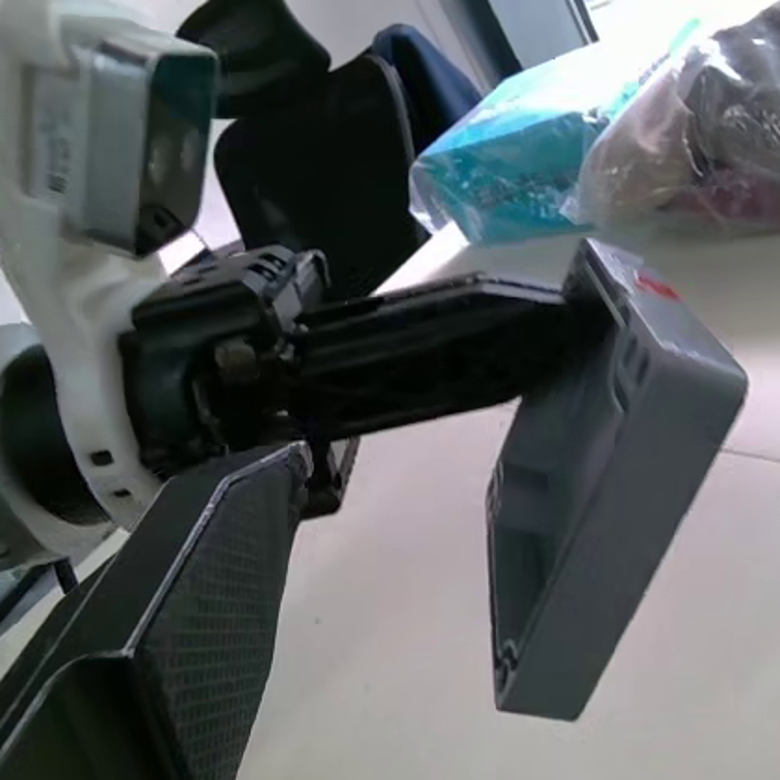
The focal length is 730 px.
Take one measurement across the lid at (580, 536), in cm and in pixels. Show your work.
Actual size ≈ 7.6 cm
Endpoints: (514, 712), (672, 294)
Size in pixels = √((672 - 514)² + (712 - 294)²) = 447 px
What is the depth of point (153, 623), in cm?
6.2
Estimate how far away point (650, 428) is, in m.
0.101
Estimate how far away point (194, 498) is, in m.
0.076
